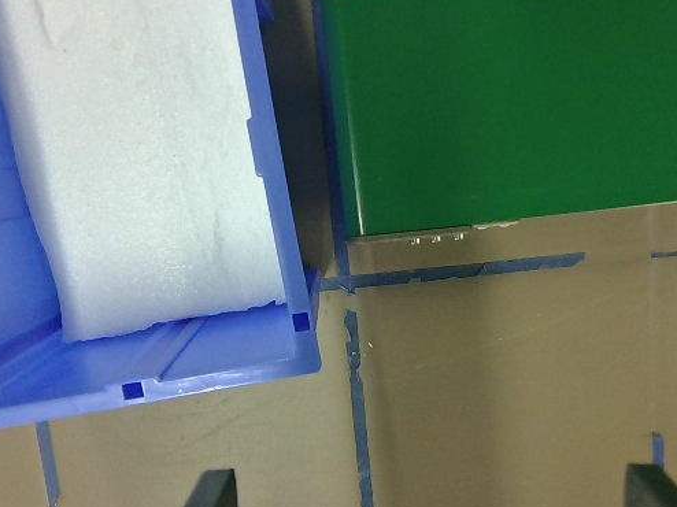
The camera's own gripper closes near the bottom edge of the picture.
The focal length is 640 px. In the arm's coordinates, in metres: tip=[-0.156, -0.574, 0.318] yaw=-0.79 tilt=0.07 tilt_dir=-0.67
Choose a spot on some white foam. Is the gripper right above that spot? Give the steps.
White foam: pixel (113, 39)
Spot straight below the gripper: (366, 286)
Offset right in the picture ≈ -0.164 m
Offset up in the picture ≈ 0.174 m
Picture right, in the arm's axes = (cos(yaw), sin(yaw)) = (cos(-0.79), sin(-0.79)) = (0.704, -0.710)
Picture up, in the arm's axes = (-sin(yaw), cos(yaw)) = (0.710, 0.704)
Move = offset right * picture right + offset up * picture up = -0.164 * (0.704, -0.710) + 0.174 * (0.710, 0.704) = (0.008, 0.239) m
Goal = tip + move = (-0.156, -0.574) + (0.008, 0.239) = (-0.148, -0.335) m
Distance to move = sqrt(0.008^2 + 0.239^2) = 0.239 m
Lined up (within 0.02 m)? 0.239 >= 0.02, so no
